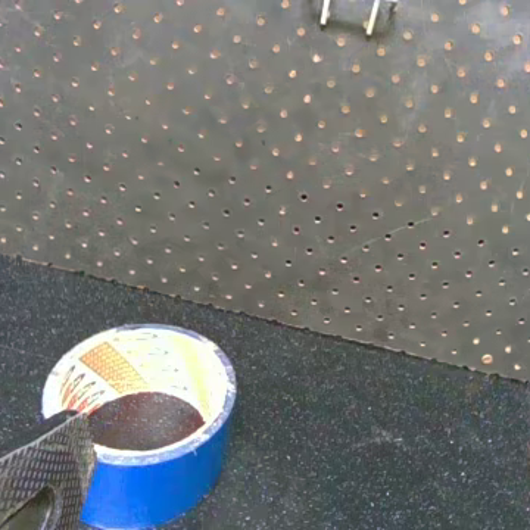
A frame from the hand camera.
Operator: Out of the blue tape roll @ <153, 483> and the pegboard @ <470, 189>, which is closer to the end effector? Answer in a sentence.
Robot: The blue tape roll is the closer one.
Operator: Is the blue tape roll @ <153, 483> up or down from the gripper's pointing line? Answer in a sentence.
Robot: You'd move down.
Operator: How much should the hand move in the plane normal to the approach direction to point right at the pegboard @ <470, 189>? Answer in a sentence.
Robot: Move the gripper 4.0 inches to the right and 1.3 inches down.
